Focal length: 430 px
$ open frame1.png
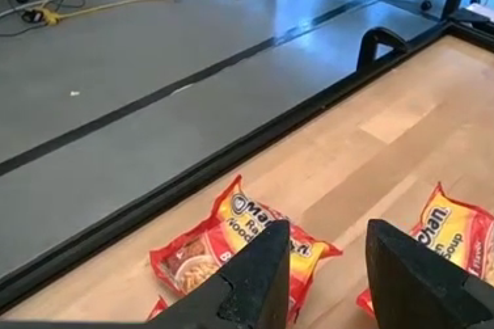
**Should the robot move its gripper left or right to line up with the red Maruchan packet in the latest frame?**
right

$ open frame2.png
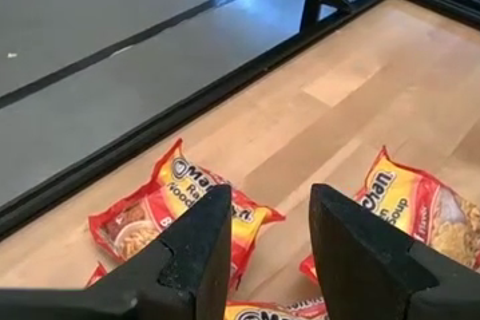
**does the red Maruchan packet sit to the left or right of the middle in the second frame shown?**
right

